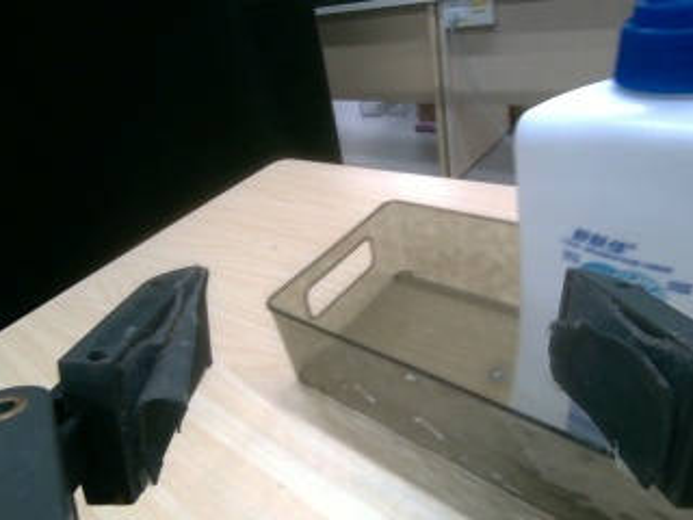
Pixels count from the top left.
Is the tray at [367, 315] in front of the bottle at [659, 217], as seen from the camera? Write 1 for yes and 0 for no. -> 0
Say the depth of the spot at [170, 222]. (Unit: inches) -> It's about 56.9 in away.
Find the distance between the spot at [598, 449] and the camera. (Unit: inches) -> Its depth is about 7.6 in.
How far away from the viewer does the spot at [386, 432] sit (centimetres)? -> Maybe 30.7 cm.
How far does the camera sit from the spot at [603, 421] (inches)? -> It's about 3.3 in away.
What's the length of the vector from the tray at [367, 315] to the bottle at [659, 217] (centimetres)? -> Approximately 27.4 cm.
